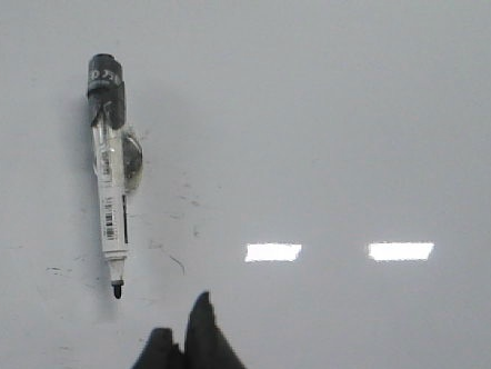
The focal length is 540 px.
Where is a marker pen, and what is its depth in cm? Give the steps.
Position in the image: (110, 189)
Edge pixels: (107, 55), (127, 256)
Apparent span = sqrt((127 - 107)^2 + (256 - 55)^2) = 202 px
Real span ≈ 11.3 cm
Distance = focal length * real span / apparent span = 540 * 11.3 / 202 = 30.2 cm
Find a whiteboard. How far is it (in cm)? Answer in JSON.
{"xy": [388, 133], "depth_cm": 32.4}
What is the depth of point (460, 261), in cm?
31.6
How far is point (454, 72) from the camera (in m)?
0.32
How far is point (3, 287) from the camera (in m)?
0.33
